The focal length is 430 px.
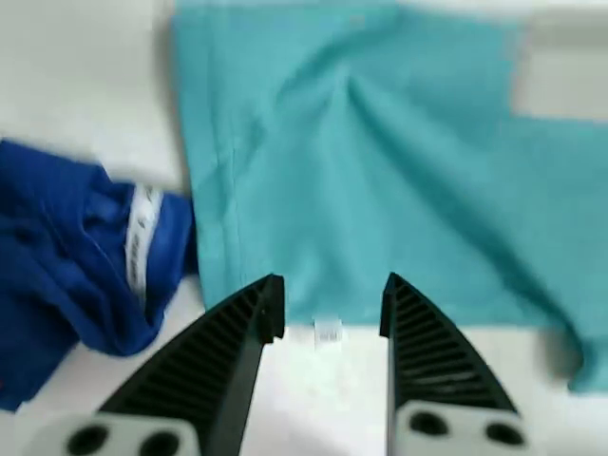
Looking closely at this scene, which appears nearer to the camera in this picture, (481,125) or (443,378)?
(443,378)

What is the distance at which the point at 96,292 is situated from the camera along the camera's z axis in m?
0.191

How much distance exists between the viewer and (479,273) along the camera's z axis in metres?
0.215

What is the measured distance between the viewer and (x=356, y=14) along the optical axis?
0.544 feet

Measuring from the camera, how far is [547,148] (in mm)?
190

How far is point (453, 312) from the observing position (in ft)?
0.737

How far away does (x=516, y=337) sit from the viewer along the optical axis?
9.09 inches

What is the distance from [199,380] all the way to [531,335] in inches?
7.97

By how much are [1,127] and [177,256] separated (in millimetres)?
94

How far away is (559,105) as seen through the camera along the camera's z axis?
18.3 cm

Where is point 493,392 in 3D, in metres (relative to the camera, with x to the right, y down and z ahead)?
(0.036, 0.032, 0.082)

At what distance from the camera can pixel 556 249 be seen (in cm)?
20.8

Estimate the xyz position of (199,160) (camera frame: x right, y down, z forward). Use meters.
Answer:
(-0.045, -0.029, 0.186)

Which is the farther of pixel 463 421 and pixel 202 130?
pixel 202 130

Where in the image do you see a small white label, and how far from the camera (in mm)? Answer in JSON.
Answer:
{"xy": [329, 330], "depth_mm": 219}

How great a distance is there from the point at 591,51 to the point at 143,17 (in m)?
0.181

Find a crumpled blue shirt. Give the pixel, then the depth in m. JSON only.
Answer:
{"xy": [75, 276], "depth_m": 0.185}

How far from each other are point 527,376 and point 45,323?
0.829 feet

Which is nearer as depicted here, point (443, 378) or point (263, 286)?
point (443, 378)
